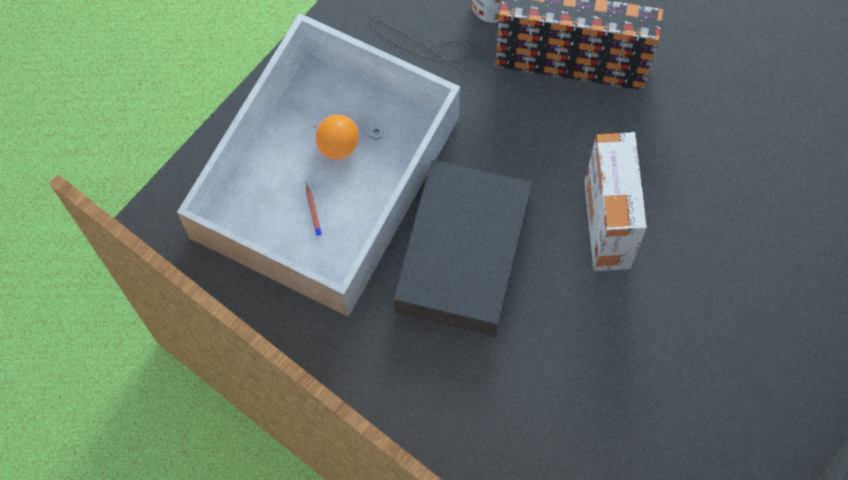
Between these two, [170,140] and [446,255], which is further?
[170,140]

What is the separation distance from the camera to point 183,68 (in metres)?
3.164

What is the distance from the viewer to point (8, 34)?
3197 mm

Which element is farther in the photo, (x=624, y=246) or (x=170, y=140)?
(x=170, y=140)

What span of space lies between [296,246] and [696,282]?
2.169ft

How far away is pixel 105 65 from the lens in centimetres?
316.8

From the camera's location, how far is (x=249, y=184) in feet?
7.809

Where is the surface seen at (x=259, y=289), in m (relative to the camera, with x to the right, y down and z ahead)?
(-0.270, 0.081, 2.319)

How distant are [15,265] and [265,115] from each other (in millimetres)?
893

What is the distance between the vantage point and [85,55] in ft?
10.425

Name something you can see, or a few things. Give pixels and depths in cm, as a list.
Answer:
- pen (313, 210): 235.2 cm

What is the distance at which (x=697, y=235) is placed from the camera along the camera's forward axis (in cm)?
234.5

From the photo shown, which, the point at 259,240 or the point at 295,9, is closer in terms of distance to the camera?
the point at 259,240

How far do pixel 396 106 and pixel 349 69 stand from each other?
0.344ft

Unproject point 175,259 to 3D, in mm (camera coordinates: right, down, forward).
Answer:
(-411, 32, 2339)

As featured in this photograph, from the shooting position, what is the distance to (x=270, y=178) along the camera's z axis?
2.384 meters

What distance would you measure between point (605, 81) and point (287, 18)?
3.346 ft

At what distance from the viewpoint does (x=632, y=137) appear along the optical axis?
2194 millimetres
